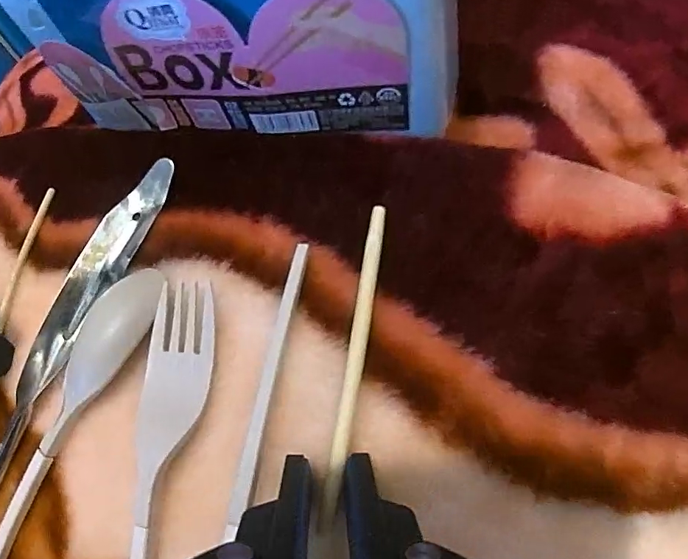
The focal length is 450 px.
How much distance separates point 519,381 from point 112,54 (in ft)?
0.608

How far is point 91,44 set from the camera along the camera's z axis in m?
0.143

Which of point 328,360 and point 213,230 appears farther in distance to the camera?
point 213,230

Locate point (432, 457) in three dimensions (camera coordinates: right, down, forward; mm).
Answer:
(24, 47, 113)

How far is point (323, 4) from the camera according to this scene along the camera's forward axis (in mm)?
119

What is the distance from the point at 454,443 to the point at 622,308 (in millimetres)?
68

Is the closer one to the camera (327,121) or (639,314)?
(639,314)

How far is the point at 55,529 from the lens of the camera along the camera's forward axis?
0.118 meters

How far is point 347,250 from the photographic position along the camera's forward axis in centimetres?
14.5

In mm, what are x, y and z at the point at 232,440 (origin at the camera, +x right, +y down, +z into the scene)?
(-33, 47, 124)

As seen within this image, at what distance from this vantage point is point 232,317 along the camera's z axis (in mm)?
140

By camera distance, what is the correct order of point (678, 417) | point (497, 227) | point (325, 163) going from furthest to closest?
point (325, 163) → point (497, 227) → point (678, 417)

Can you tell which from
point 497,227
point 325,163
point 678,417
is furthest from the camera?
point 325,163

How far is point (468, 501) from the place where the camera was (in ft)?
0.347

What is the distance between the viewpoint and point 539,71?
0.180 metres

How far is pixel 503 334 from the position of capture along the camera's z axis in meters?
0.125

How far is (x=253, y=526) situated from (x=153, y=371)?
0.242 feet

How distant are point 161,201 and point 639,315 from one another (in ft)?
0.570

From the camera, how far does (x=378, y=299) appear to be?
0.445 feet

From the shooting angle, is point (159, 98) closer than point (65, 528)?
No

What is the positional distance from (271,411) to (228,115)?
0.384ft

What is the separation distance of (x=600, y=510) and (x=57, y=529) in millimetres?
177

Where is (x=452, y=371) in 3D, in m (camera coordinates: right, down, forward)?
(0.031, 0.025, 0.122)
